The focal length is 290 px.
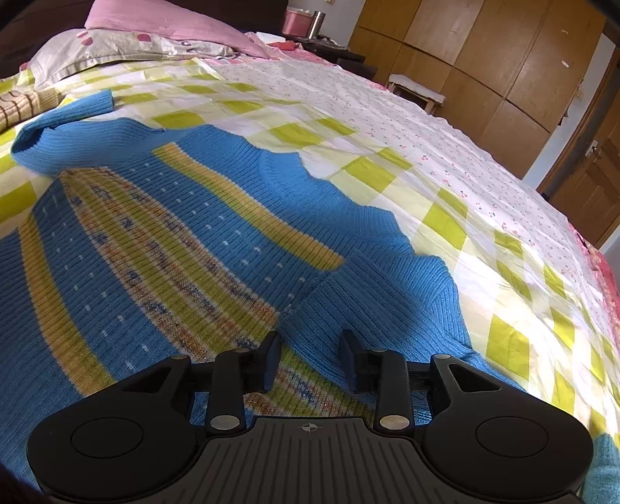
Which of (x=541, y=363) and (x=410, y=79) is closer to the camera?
(x=541, y=363)

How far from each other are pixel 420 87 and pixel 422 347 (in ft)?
6.336

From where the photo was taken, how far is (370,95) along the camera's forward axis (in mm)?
770

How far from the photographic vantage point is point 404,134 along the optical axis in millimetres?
572

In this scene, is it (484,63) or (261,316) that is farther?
(484,63)

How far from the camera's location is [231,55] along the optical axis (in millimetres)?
713

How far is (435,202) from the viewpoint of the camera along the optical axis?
343 millimetres

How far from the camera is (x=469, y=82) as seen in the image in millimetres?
1480

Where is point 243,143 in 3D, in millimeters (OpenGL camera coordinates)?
(-67, 124, -264)

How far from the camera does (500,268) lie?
0.300 metres

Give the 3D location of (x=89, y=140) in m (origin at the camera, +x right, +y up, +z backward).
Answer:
(-0.232, 0.134, -0.214)

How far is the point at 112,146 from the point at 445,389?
1.039ft

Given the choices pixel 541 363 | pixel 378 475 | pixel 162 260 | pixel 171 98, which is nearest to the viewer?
pixel 378 475

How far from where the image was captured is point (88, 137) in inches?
8.54

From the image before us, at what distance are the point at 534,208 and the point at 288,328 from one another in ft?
2.421

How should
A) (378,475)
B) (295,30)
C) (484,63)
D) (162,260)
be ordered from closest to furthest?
(378,475) < (162,260) < (295,30) < (484,63)

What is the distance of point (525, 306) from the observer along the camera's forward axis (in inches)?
10.05

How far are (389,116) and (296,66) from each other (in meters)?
0.419

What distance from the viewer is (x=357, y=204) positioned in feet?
0.919

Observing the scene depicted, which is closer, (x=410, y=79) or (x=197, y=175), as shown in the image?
(x=197, y=175)

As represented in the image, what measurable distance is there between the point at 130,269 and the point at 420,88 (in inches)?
76.03

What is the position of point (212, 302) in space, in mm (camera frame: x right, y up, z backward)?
(-58, -20, -162)

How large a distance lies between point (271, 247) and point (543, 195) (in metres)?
2.792
